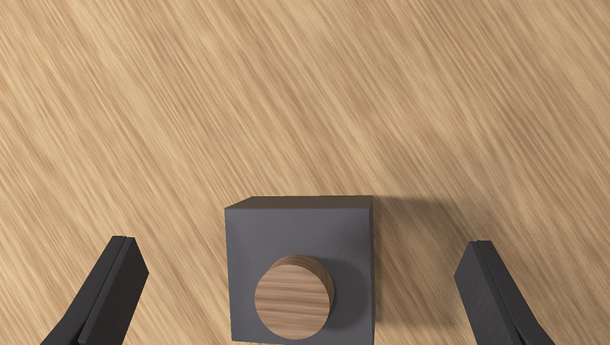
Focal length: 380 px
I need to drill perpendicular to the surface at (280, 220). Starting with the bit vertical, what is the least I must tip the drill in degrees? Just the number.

0

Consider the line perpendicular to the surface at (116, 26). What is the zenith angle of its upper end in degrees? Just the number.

0

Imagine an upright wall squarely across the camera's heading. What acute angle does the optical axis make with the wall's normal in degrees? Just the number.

77

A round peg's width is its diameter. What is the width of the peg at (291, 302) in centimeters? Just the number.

3

